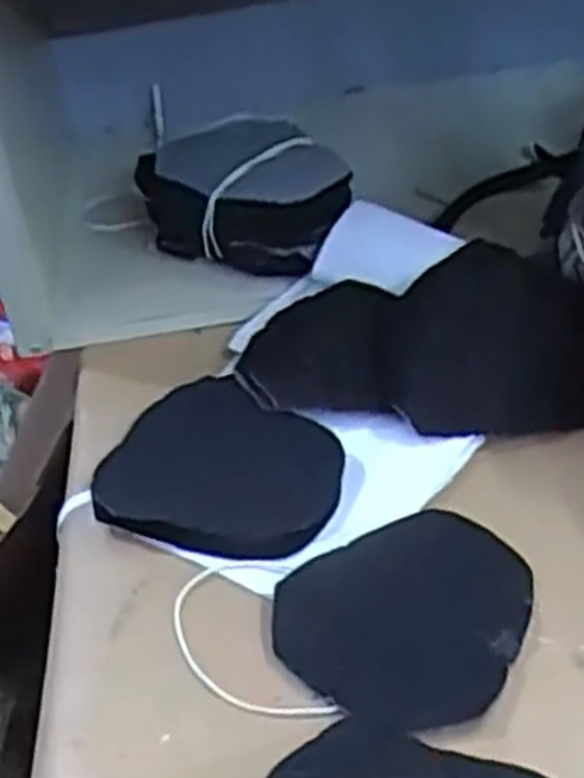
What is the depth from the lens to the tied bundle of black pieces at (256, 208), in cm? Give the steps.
Opposite edges: (134, 178), (352, 178)
True size parallel to the image plane ≈ 12.8 cm
Apparent size = 352 - 134 = 218 px
Focal length ≈ 980 px
Distance from the camera = focal length · true size / apparent size = 980 · 12.8 / 218 = 57.5 cm
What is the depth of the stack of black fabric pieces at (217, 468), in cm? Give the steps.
Opposite edges: (95, 470), (343, 470)
True size parallel to the image plane ≈ 11.6 cm
Apparent size = 343 - 95 = 248 px
Distance from the camera = focal length · true size / apparent size = 980 · 11.6 / 248 = 45.8 cm
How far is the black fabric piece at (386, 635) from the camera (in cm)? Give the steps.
Opposite edges: (271, 617), (531, 617)
True size parallel to the image plane ≈ 10.0 cm
Apparent size = 531 - 271 = 260 px
Distance from the camera = focal length · true size / apparent size = 980 · 10.0 / 260 = 37.7 cm
